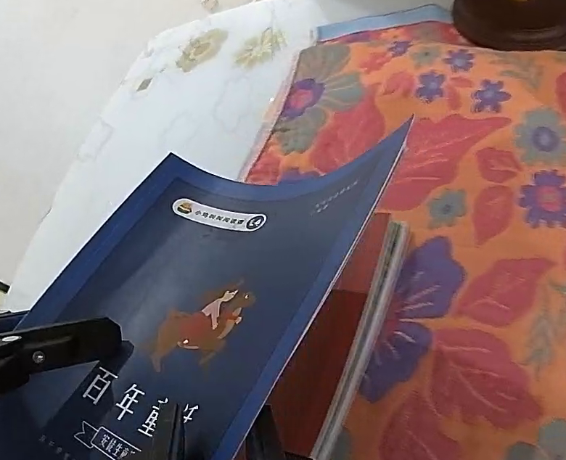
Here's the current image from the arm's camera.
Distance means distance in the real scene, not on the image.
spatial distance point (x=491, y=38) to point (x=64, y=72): 1421 mm.
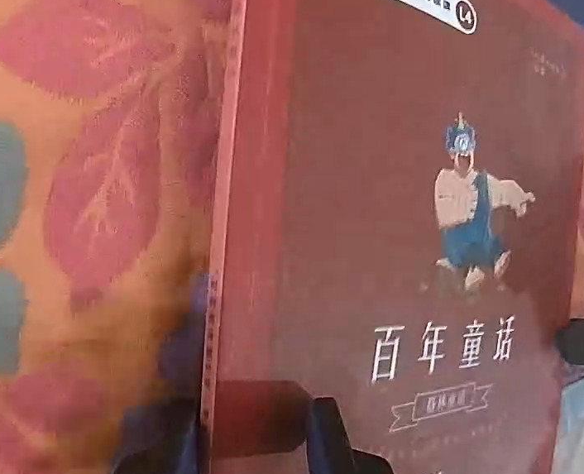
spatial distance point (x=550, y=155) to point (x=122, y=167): 150 mm.
